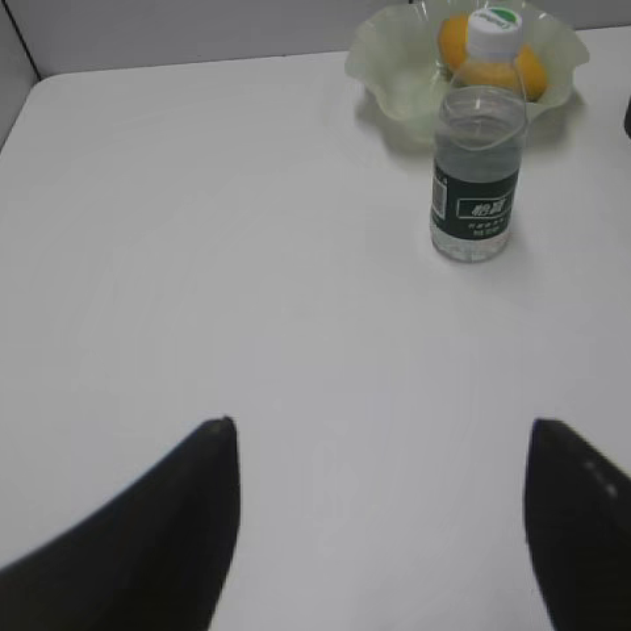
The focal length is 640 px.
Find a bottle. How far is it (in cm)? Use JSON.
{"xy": [480, 128], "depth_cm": 39.7}
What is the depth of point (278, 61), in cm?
68.1
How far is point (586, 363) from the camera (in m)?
0.416
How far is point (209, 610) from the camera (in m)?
0.104
